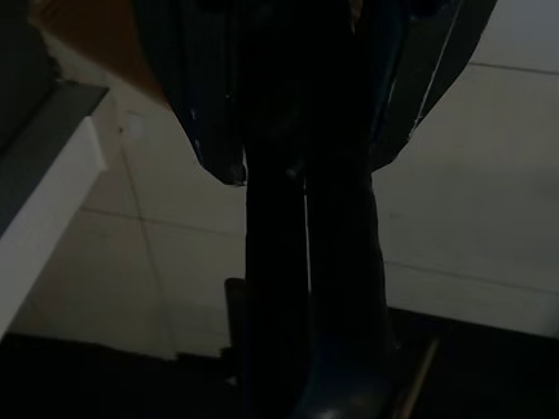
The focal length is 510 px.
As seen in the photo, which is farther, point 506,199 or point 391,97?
point 506,199

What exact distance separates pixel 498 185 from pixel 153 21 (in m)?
0.960

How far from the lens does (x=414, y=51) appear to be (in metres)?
0.069

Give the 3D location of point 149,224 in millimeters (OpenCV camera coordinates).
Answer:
(-309, 35, 1196)

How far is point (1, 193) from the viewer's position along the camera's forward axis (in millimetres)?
771

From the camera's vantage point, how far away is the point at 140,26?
0.069 m

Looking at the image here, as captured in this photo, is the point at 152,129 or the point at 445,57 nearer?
the point at 445,57

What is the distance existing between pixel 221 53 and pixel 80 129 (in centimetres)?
88.1

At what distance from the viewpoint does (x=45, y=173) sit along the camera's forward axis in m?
0.803

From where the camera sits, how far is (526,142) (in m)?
0.876

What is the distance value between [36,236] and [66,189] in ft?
0.326

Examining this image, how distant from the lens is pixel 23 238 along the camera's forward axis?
77.8 cm

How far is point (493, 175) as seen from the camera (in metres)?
0.924

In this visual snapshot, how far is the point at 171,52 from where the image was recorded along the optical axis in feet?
0.227

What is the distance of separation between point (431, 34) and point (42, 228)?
85.8 cm

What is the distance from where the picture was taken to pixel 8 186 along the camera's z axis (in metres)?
0.780

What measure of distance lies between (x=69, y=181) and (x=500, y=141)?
28.80 inches

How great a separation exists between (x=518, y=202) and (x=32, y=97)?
0.879 metres

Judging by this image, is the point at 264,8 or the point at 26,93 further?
the point at 26,93

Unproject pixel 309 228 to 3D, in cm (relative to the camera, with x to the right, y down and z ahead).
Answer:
(0.4, 0.3, 7.1)

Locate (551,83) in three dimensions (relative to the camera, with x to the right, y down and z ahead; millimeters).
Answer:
(410, -190, 810)
